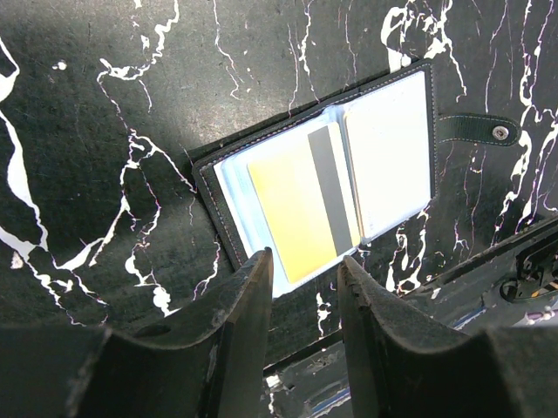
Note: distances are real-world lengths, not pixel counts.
How far apart, point to point, are the point at (195, 30) and the point at (434, 244)? -> About 9.4 inches, straight-line.
How far apart, point to point, are the point at (534, 344) and the point at (304, 223)? -> About 7.1 inches, straight-line.
How far apart, point to point, are the point at (51, 281) and the point at (262, 31)? -> About 5.8 inches, straight-line.
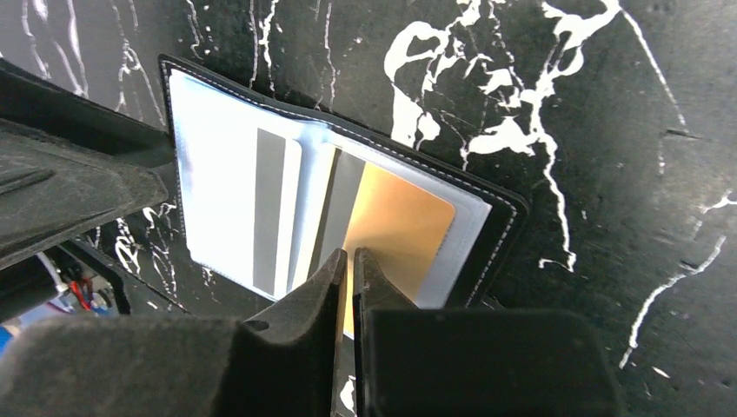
How far apart, point to point, are the point at (528, 294) and the point at (658, 115)? -> About 2.6 inches, straight-line.
How far apart, point to point, are the point at (558, 92) and the point at (655, 147)? -> About 1.1 inches, straight-line.
How far apart, point to point, are the point at (542, 245) and the point at (554, 103)? -> About 1.7 inches, straight-line.
